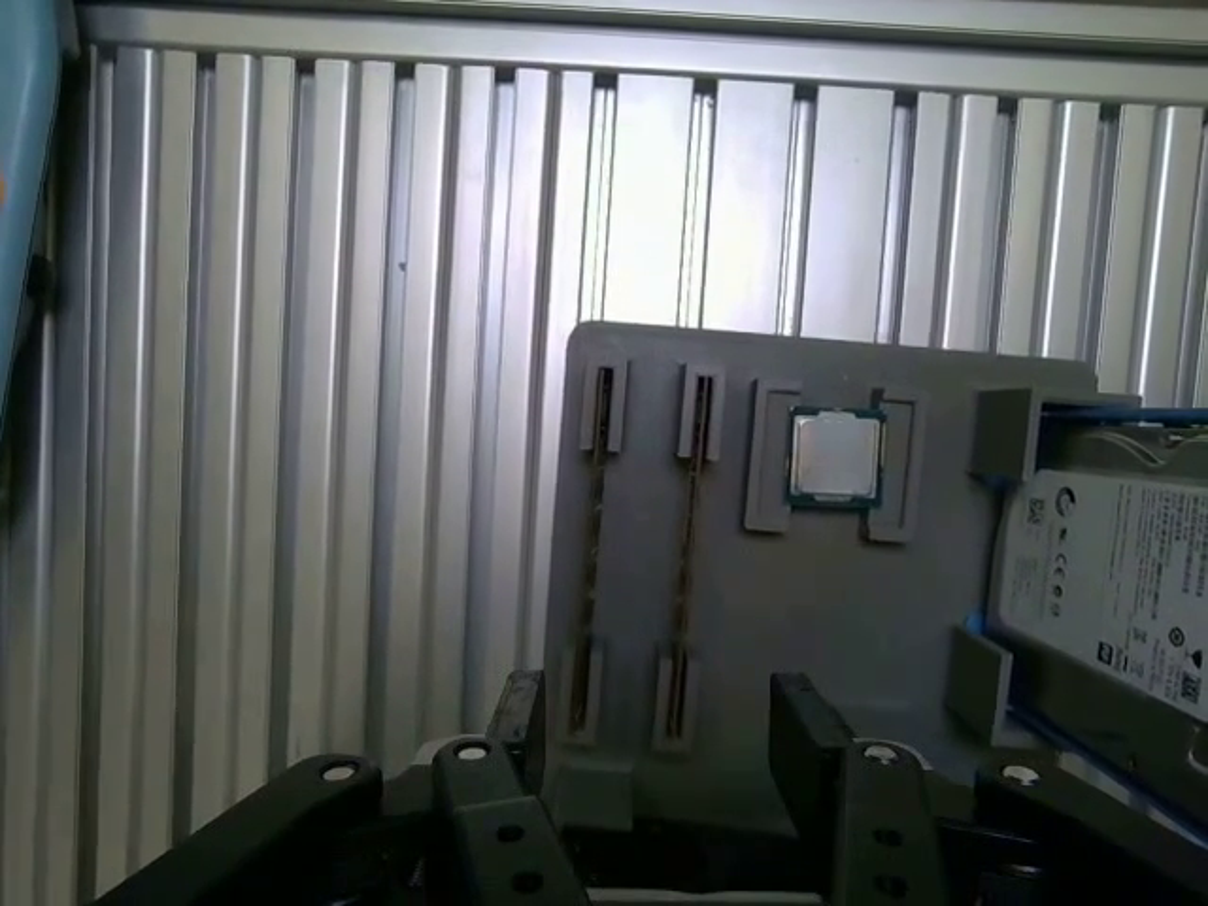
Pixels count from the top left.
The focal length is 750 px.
Input: How wide is the square silver processor chip near (837, 442), for grasping purposes (millimeters)?
Output: 33
